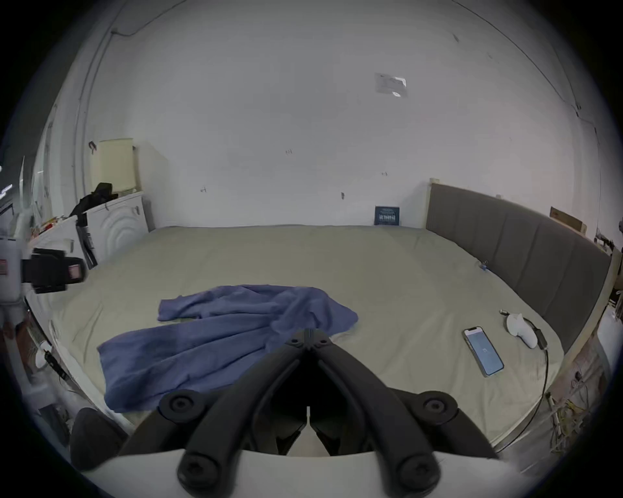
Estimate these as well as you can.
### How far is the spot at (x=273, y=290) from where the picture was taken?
48.1 centimetres

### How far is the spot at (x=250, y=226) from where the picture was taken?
116.6 centimetres

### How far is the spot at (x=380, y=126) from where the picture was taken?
93.8 centimetres

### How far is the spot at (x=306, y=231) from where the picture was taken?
101.7 centimetres

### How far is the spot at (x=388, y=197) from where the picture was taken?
111.9 centimetres

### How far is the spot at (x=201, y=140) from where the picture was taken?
98.7 centimetres

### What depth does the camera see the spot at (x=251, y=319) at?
37.9 centimetres

